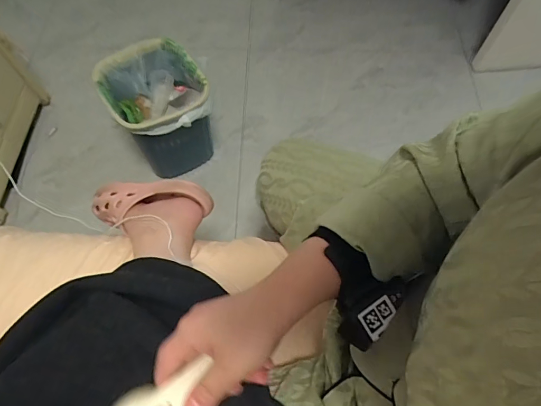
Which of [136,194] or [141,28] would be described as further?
[141,28]

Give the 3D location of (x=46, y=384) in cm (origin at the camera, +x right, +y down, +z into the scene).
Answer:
(-20.4, 16.5, 33.8)

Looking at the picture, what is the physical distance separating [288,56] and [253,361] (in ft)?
4.01

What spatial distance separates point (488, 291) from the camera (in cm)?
22.0

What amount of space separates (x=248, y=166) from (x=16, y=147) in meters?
0.71

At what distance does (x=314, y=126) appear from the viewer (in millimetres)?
1248

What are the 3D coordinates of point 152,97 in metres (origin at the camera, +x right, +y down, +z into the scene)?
(-0.328, -0.295, 1.035)

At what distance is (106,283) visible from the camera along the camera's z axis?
441 mm

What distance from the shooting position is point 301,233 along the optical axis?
538 mm

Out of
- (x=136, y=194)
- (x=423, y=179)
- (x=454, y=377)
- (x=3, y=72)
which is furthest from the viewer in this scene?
(x=3, y=72)

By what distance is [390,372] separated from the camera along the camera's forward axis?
12.91 inches

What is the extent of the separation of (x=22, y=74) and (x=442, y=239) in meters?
1.30

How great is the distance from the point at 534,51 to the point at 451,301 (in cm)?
148.7

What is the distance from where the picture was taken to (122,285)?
1.433ft

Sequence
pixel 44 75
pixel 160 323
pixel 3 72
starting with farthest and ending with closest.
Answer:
pixel 44 75 > pixel 3 72 > pixel 160 323

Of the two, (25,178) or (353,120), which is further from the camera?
(353,120)

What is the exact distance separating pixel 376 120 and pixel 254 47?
523mm

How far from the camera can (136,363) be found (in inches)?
14.12

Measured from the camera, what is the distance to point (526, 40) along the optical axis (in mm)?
1289

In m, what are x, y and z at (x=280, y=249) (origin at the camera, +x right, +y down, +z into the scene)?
(0.016, 0.075, 0.606)

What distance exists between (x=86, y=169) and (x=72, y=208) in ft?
0.42

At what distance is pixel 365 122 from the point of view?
54.79 inches
